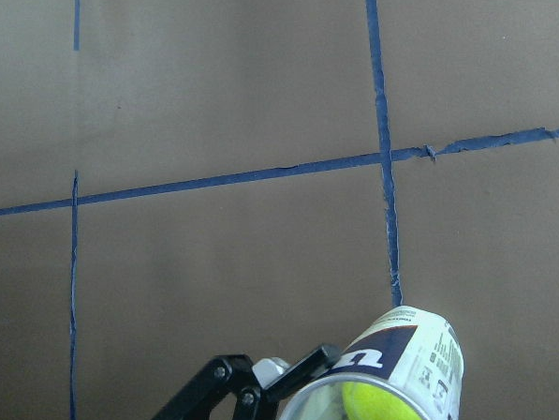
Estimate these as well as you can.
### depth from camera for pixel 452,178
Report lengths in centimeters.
roughly 36.8cm

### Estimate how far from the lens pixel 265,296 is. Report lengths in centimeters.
roughly 43.3cm

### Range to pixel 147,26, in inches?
roughly 21.0in

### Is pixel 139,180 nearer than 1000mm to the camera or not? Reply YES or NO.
YES

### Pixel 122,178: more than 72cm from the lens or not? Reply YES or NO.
NO

